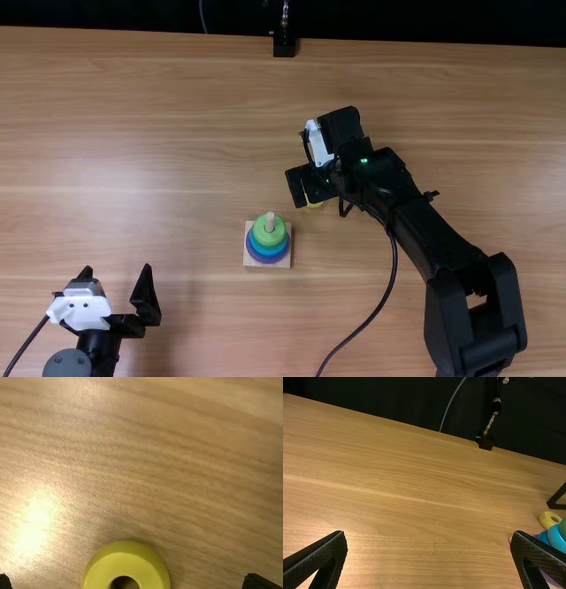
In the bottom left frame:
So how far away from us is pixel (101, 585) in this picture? Depth: 0.120 metres.
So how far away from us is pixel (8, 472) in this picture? Depth: 0.144 metres.
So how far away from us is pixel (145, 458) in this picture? Depth: 0.141 metres.
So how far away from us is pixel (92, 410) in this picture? Depth: 0.143 metres.
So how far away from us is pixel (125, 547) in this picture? Depth: 0.125 metres.
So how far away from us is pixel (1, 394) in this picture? Depth: 0.145 metres.
